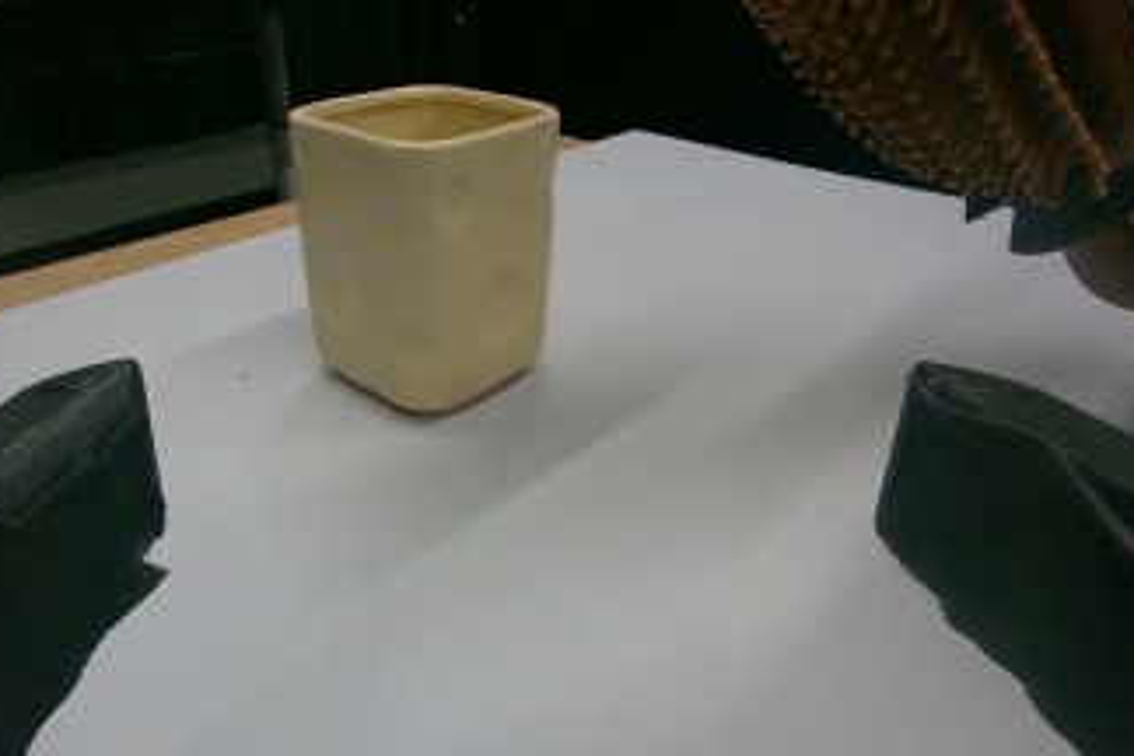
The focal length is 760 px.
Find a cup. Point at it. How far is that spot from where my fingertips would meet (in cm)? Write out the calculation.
Where the fingertips would meet: pixel (499, 387), depth ≈ 10.8 cm
Cup: pixel (421, 159), depth ≈ 24.6 cm
Forward = object depth − fingertip depth = 24.6 − 10.8 = 13.8 cm
Right of the fingertips ≈ -1.9 cm
Down from the fingertips ≈ -8.0 cm
Distance = √(forward² + right² + down²) = √(13.8² + (-1.9)² + (-8.0)²) = 16.1 cm
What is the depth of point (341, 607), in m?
0.228
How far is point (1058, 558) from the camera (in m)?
0.069
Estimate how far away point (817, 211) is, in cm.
52.3
